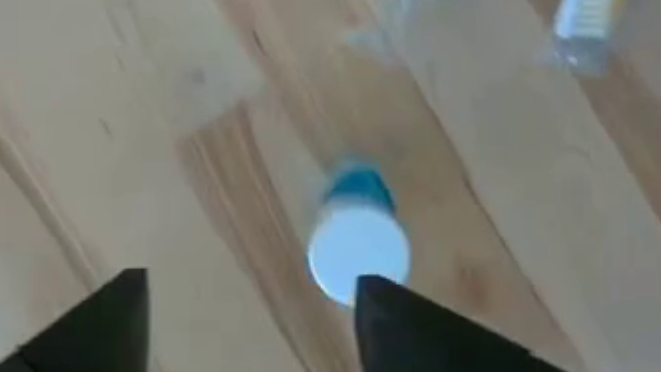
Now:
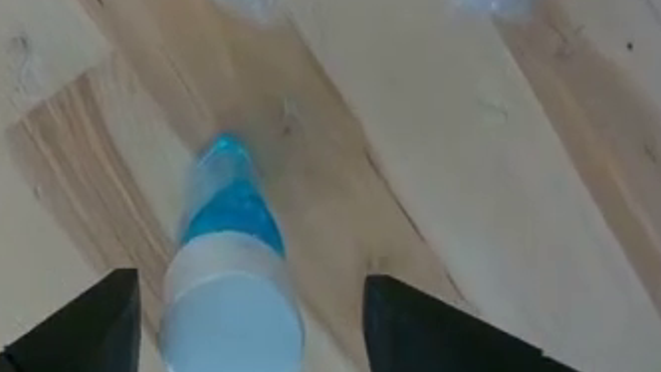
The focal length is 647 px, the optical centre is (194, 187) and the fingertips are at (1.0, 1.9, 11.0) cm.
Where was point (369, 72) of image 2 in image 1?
[469, 113]
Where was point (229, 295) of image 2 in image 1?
[358, 219]
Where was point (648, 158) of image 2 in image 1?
out of view
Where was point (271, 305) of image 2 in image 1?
[387, 228]
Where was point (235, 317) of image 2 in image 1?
[360, 232]
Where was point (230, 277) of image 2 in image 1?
[358, 211]
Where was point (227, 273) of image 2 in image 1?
[356, 209]
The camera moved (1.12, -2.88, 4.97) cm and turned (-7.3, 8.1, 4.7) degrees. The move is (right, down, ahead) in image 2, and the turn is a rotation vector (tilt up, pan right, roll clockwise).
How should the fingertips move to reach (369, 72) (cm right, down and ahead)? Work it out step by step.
Match in image 1: (469, 113)
Lens distortion: small
Without the rotation = (469, 113) rotated by (7.3, -8.1, -4.7) degrees = (362, 15)
Parallax in y = 15 - 72 = -57 px
Pixels from centre = 15 - 187 = -172 px
Depth = (focal length * move down - pixels from centre * move ahead) / parallax = (647 * (-2.88) - (-172) * 4.97) / (-57) = (-1863.36 - (-854.84)) / (-57) = -1008.52 / (-57) = 17.7 cm
Right of the camera = (x - centre x) * depth / focal length = (369 - 194) * 17.7 / 647 = 4.8 cm
Down from the camera = (y - centre y) * depth / focal length = (72 - 187) * 17.7 / 647 = -3.1 cm
From the fingertips = (right, down, depth) - fingertips = (4.8, -3.1, 17.7) - (1.0, 1.9, 11.0) = (3.8, -5.0, 6.7) cm
Is that point where the fingertips would close? no
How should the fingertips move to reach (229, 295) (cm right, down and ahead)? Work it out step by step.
Match in image 1: (358, 219)
Lens distortion: small
Without the rotation = (358, 219) rotated by (7.3, -8.1, -4.7) degrees = (262, 127)
Parallax in y = 127 - 295 = -168 px
Pixels from centre = 127 - 187 = -60 px
Depth = (focal length * move down - pixels from centre * move ahead) / parallax = (647 * (-2.88) - (-60) * 4.97) / (-168) = (-1863.36 - (-298.2)) / (-168) = -1565.16 / (-168) = 9.3 cm
Right of the camera = (x - centre x) * depth / focal length = (229 - 194) * 9.3 / 647 = 0.5 cm
Down from the camera = (y - centre y) * depth / focal length = (295 - 187) * 9.3 / 647 = 1.6 cm
From the fingertips = (right, down, depth) - fingertips = (0.5, 1.6, 9.3) - (1.0, 1.9, 11.0) = (-0.5, -0.3, -1.7) cm
Is that point where the fingertips would close? yes
